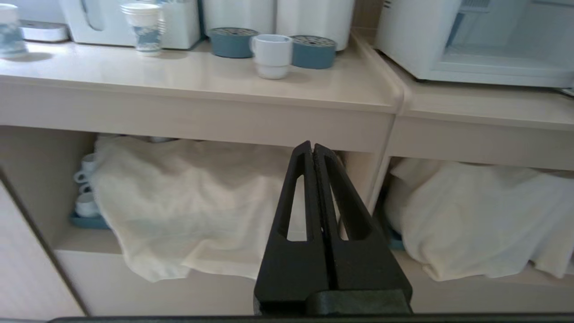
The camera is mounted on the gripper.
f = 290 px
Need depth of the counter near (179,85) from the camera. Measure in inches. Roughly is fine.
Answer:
21 inches
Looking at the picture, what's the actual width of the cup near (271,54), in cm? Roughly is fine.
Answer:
7 centimetres
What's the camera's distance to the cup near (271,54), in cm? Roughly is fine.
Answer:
56 centimetres
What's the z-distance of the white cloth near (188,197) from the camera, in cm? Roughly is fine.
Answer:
79 centimetres
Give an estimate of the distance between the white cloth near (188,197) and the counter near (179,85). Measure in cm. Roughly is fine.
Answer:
36 centimetres
